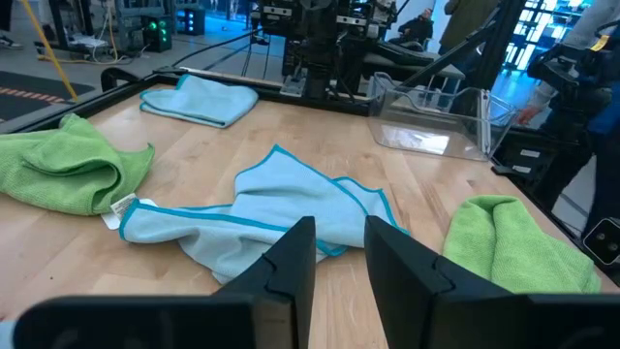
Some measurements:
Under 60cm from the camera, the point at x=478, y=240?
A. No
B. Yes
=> B.
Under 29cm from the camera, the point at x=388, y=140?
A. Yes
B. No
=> B.
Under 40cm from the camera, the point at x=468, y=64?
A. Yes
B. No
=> B.
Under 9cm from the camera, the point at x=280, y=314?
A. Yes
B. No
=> A.
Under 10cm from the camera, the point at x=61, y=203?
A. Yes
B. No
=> B.
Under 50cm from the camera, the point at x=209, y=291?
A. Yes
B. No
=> A.
